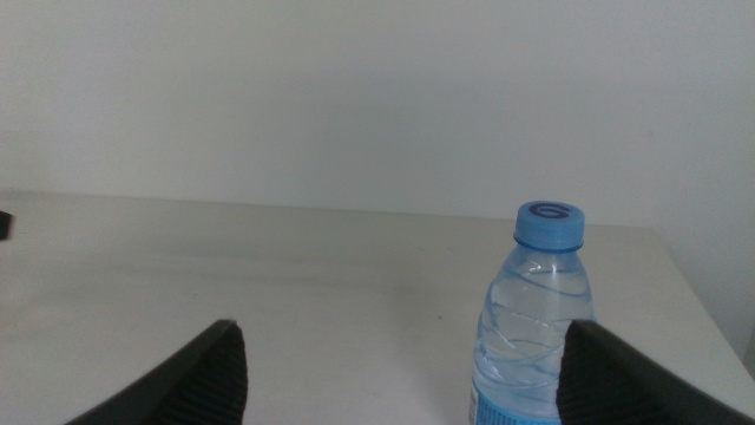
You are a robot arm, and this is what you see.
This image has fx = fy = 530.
Approach-axis distance from fingertips to the bottle, please. In inches, please. Close to 4.7 in.
Give the horizontal offset in the image from the fingertips to the bottle. In inches, please. Probably 2.7 in right.
